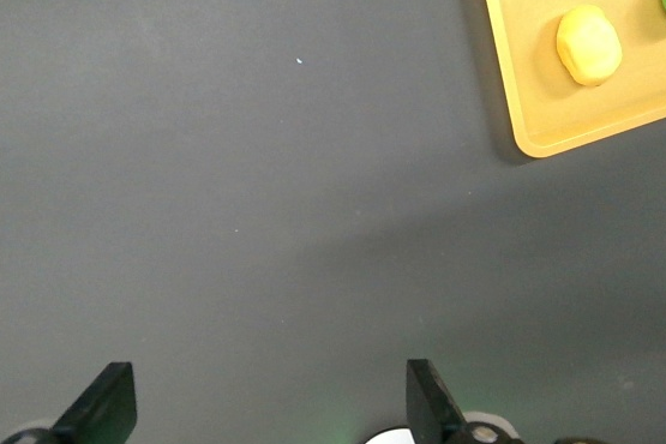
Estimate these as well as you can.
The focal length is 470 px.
Check the length of the potato. 8.7 cm
What depth does the camera see the tray at? 58.2 cm
Compute the depth of the potato in camera coordinates. 50.6 cm
